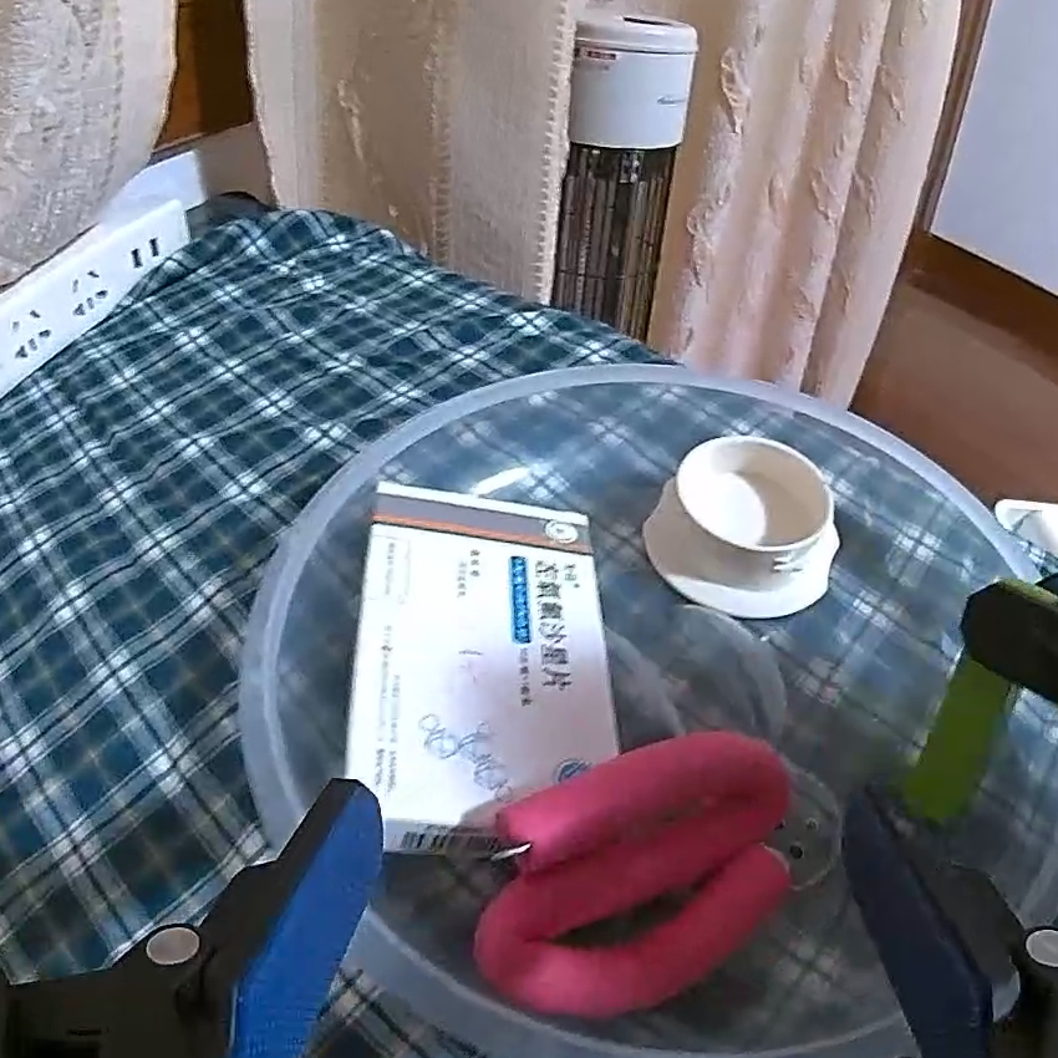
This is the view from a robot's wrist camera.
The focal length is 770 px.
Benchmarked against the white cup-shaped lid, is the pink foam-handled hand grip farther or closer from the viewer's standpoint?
closer
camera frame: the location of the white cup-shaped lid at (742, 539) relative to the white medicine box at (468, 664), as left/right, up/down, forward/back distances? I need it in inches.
3.0 right, 1.3 up and 2.3 forward
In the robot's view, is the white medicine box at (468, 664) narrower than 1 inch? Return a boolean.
False
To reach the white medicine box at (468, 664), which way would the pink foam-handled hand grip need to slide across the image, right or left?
left
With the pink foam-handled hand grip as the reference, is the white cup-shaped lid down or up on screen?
up
